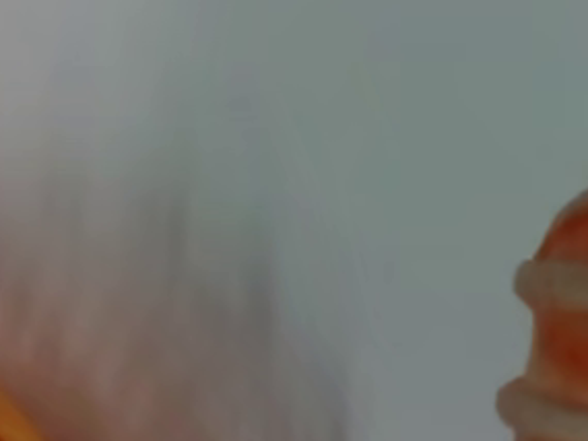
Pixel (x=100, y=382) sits 29.9 centimeters from the camera.
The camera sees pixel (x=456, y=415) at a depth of 24.5 centimeters.
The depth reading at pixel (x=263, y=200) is 27.6 centimeters.
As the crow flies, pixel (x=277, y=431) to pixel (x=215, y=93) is 7.7 centimeters.
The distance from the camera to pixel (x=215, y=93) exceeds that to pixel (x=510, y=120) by 4.4 centimeters.
